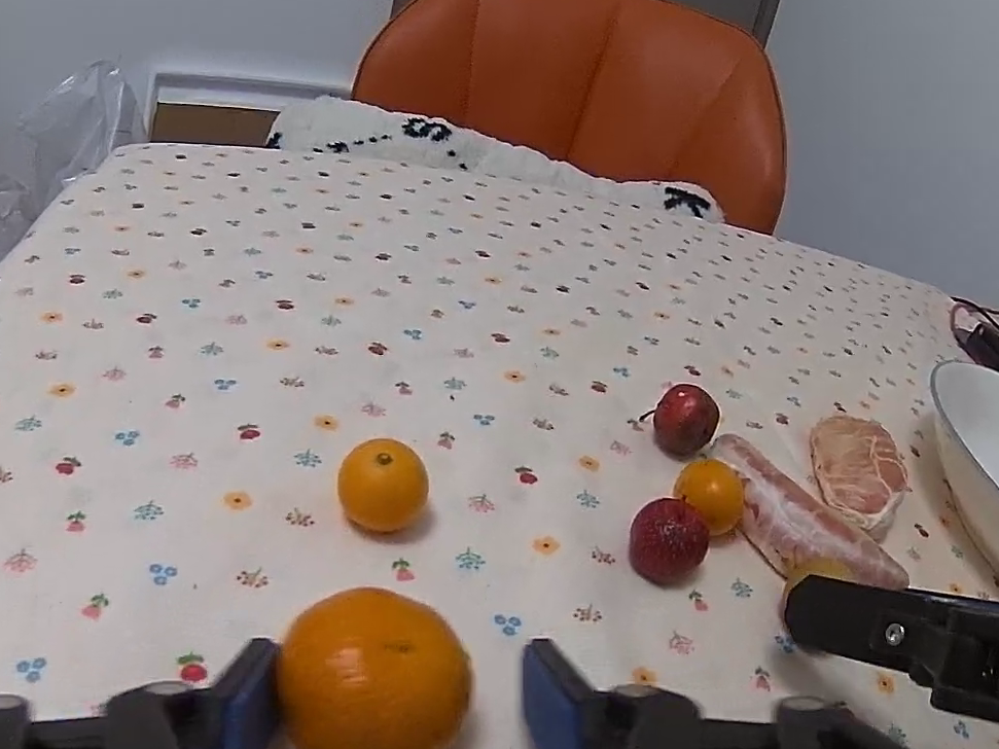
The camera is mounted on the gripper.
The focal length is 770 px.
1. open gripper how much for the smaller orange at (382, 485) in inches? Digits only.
1.0
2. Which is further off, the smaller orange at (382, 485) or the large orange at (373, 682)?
smaller orange
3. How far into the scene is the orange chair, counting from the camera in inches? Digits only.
31.0
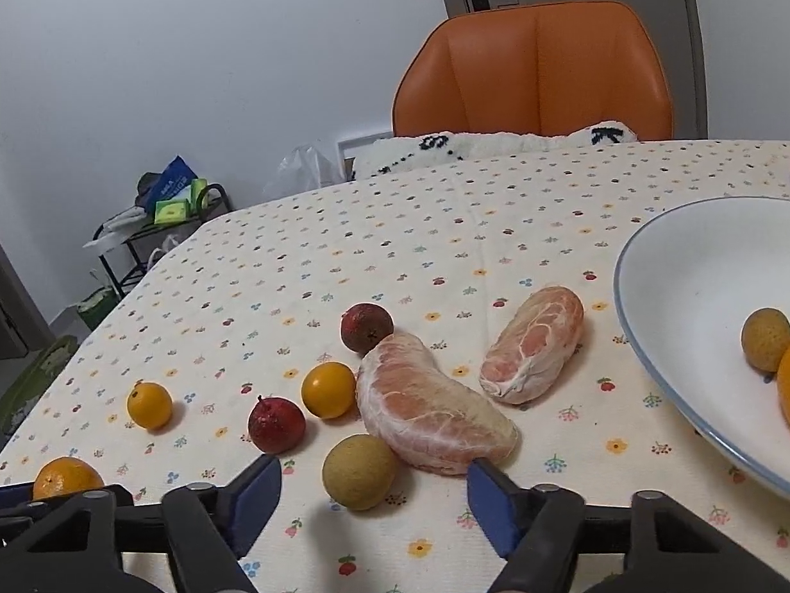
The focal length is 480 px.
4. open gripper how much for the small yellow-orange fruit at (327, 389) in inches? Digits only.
1.0
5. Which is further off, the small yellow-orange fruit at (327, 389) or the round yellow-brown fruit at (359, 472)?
small yellow-orange fruit
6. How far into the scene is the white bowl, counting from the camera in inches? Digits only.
7.6
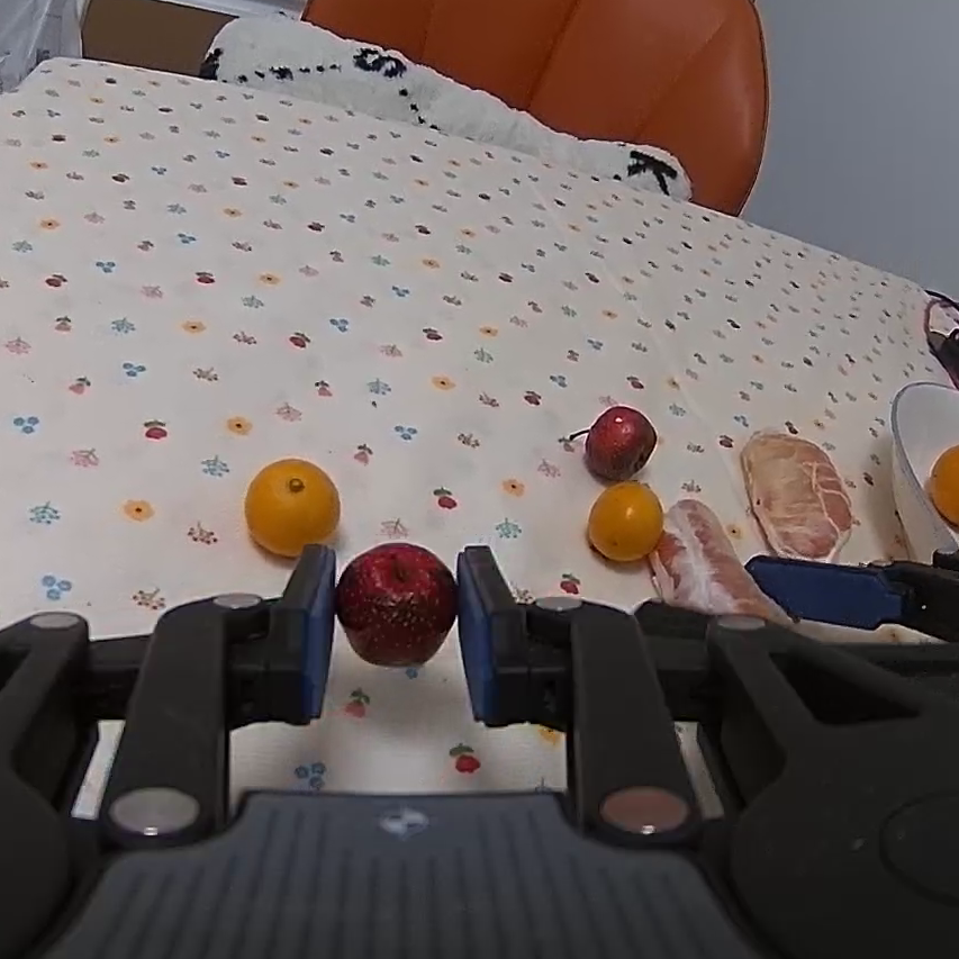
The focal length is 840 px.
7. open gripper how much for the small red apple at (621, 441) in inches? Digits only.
1.1
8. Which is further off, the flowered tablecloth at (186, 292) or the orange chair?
orange chair
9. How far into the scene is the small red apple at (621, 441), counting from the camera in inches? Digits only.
11.0
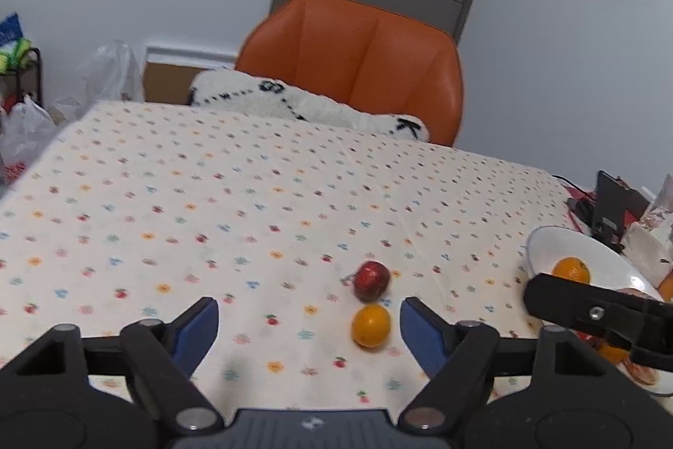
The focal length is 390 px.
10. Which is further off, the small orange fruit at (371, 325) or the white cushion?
white cushion
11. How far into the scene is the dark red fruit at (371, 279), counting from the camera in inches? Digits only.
9.6
